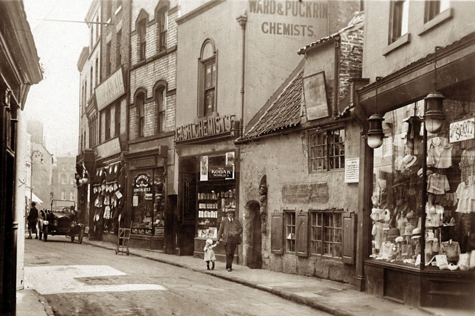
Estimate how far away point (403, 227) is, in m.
12.961
